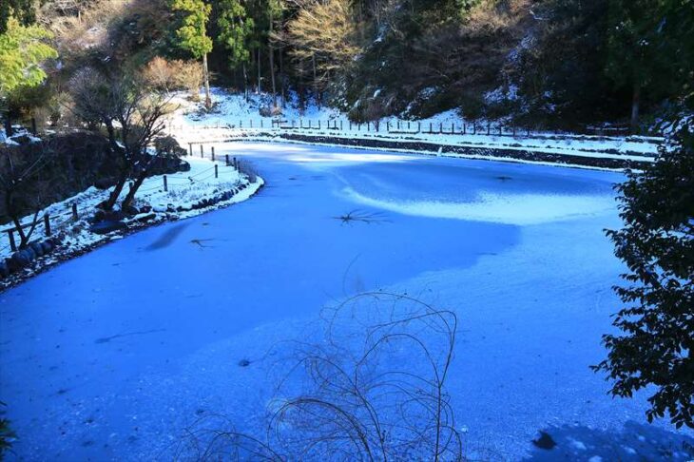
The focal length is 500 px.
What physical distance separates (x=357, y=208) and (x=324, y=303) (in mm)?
5940

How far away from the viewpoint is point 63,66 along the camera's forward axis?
113 ft

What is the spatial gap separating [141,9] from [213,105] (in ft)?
35.6

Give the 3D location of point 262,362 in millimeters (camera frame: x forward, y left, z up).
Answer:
(5203, 880, -1378)

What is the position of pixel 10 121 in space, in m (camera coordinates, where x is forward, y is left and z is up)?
(14.08, 9.51, 3.11)

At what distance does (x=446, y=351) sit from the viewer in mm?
5383

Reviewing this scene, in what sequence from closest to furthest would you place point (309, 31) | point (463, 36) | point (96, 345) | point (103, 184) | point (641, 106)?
point (96, 345) < point (103, 184) < point (641, 106) < point (463, 36) < point (309, 31)

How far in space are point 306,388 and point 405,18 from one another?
29075 millimetres

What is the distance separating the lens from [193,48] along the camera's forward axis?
36.3 m

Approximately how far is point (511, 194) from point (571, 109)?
10380mm

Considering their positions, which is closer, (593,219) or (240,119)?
(593,219)

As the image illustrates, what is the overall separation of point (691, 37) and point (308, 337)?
14.8 feet

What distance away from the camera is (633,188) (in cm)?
281

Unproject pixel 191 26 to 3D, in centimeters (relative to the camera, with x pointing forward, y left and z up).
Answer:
(3612, 1129, 1488)

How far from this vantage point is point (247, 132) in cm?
3181

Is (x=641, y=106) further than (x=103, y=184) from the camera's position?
Yes

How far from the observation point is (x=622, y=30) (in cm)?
1703

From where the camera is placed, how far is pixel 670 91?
15.4 meters

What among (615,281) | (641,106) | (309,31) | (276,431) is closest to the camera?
(276,431)

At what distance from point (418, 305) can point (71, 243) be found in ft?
23.1

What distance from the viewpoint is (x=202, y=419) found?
13.9ft

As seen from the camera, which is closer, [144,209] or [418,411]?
[418,411]

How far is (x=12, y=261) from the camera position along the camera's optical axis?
27.0ft
